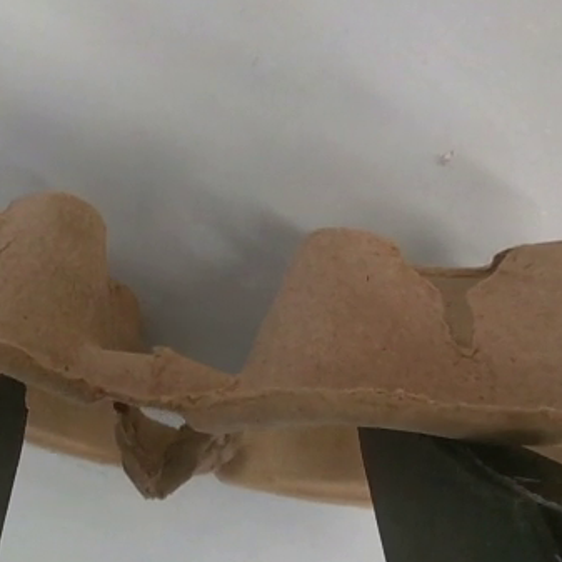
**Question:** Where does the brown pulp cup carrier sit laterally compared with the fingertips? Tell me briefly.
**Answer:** Just about 58 millimeters right.

